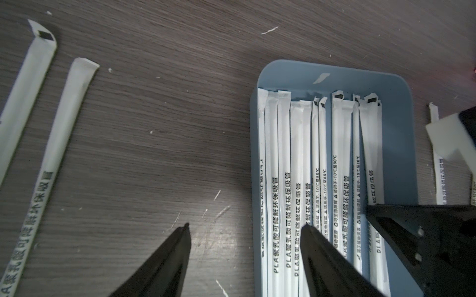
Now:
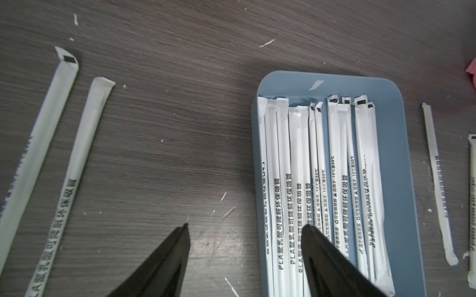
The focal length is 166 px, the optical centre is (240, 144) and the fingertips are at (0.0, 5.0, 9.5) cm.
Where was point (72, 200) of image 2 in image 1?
[48, 195]
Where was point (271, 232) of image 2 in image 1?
[267, 234]
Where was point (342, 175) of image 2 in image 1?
[344, 176]
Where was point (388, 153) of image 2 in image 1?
[394, 154]
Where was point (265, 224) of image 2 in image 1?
[261, 225]
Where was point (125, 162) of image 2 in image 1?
[109, 154]
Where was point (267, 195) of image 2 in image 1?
[264, 195]
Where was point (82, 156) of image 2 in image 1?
[60, 145]
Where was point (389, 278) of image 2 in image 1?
[385, 284]
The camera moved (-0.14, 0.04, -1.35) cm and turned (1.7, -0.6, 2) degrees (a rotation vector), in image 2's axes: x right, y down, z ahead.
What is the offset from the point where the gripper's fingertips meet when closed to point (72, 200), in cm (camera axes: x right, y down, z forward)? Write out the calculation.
In image 1: (48, 195)
Lens distortion: small
Corrected for the turn = (48, 195) rotated by (-1.7, 0.6, -2) degrees = (52, 206)
Shift in x = 52 - 72 = -20 px
Pixels from centre = 52 - 240 = -188 px
Depth = (focal length · move right - pixels from centre · move ahead) / shift = (166 · (-0.14) - (-188) · (-1.35)) / (-20) = (-23.24 - 253.8) / (-20) = -277.04 / (-20) = 13.9 cm
Right of the camera ≈ -14.1 cm
Down from the camera ≈ 4.4 cm
From the fingertips = (right, down, depth) - fingertips = (-14.1, 4.4, 13.9) - (0.0, 5.0, 9.5) = (-14.1, -0.6, 4.4) cm
Would the fingertips close on that exact spot? no
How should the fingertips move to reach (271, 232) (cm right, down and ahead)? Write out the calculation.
In image 1: (267, 234)
Lens distortion: small
Corrected for the turn = (267, 234) rotated by (-1.7, 0.6, -2) degrees = (273, 240)
Shift in y = 240 - 232 = 8 px, too small to triangulate
Estimated depth ≈ 17.8 cm
Right of the camera ≈ 3.3 cm
Down from the camera ≈ 8.9 cm
From the fingertips = (right, down, depth) - fingertips = (3.3, 8.9, 17.8) - (0.0, 5.0, 9.5) = (3.3, 3.9, 8.3) cm
Would the fingertips close on that exact spot? no
